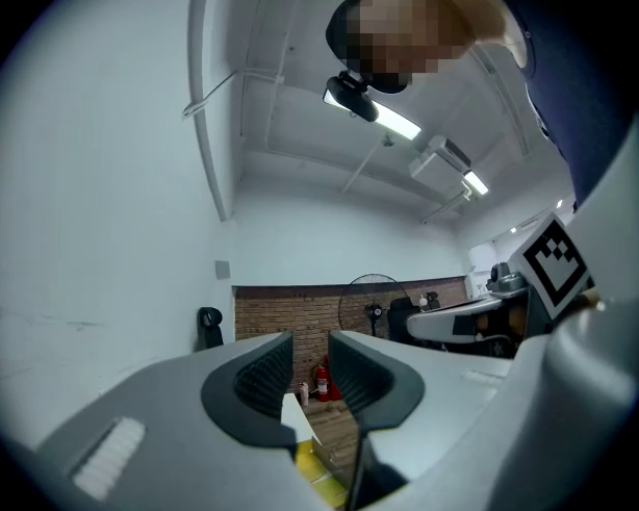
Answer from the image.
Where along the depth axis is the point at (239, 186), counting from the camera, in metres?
2.012 m
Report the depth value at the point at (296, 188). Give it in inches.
92.7 in
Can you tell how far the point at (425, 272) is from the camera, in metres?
2.803 m
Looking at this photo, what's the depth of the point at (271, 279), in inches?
69.7 in
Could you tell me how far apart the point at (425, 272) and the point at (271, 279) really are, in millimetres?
2860 mm
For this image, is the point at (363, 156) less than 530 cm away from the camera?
Yep
